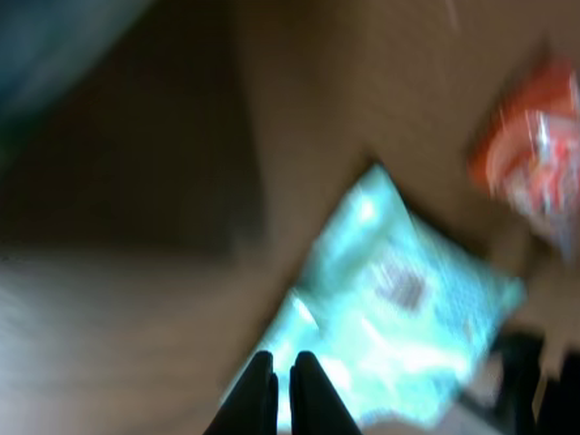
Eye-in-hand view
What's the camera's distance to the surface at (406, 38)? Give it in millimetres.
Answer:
116
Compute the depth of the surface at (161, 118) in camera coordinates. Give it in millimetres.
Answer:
86
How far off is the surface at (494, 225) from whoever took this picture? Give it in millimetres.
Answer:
208
